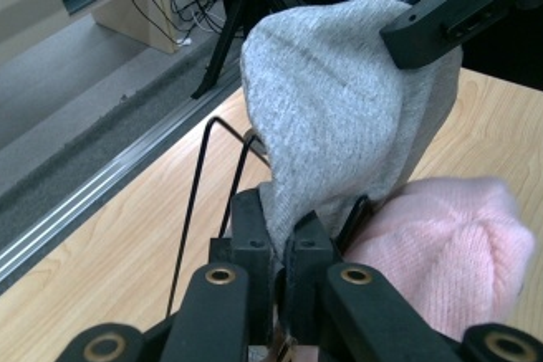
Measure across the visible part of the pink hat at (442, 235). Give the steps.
Physical size ≈ 6.2 cm
Edges: (394, 198), (517, 293)
Size in pixels = sqrt((517 - 394)^2 + (293 - 198)^2) = 155 px
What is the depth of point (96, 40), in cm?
170.5
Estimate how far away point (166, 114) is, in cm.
135.7
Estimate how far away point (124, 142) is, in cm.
129.2
